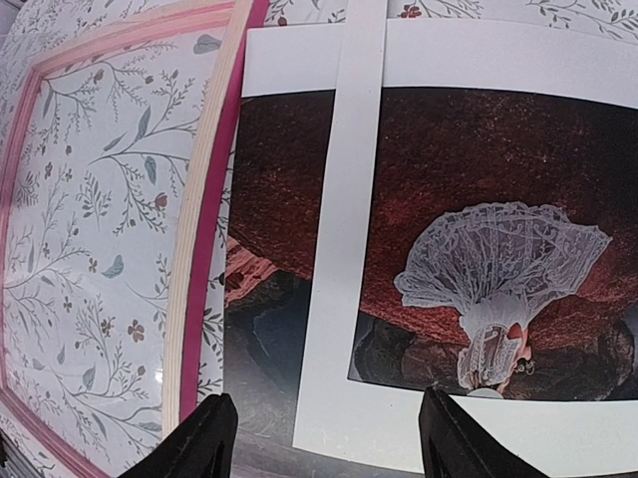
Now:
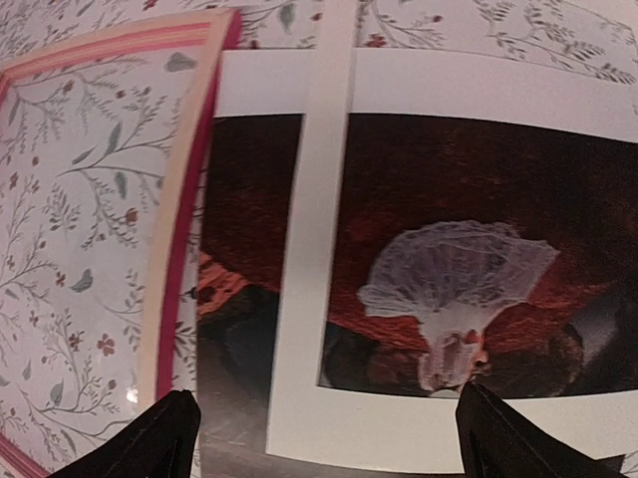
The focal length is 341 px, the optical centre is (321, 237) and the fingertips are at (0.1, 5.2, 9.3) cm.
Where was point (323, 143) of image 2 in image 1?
[356, 121]
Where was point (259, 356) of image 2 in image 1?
[288, 345]
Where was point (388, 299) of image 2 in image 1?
[425, 288]
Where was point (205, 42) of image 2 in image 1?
[230, 21]
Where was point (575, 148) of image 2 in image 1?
[629, 124]
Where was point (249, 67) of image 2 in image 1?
[276, 44]
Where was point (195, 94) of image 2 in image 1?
[222, 74]
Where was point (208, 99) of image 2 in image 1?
[235, 79]
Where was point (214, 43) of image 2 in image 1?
[240, 22]
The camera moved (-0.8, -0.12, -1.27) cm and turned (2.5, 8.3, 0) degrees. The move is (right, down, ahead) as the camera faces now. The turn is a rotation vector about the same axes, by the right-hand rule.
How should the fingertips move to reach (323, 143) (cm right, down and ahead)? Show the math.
Match in image 1: (356, 121)
Lens distortion: too large to triangulate
Depth by eye: about 19.1 cm
Right of the camera: about 0.2 cm
Down from the camera: about -5.4 cm
From the fingertips = (right, down, depth) - fingertips = (0.2, -5.4, 19.1) - (0.1, 5.2, 9.3) = (0.1, -10.6, 9.8) cm
Between the fingers? no
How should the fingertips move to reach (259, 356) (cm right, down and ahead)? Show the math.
Match in image 1: (288, 345)
Lens distortion: too large to triangulate
Depth by eye: about 18.2 cm
Right of the camera: about -3.5 cm
Down from the camera: about 6.7 cm
From the fingertips = (right, down, depth) - fingertips = (-3.5, 6.7, 18.2) - (0.1, 5.2, 9.3) = (-3.6, 1.5, 8.9) cm
Between the fingers? no
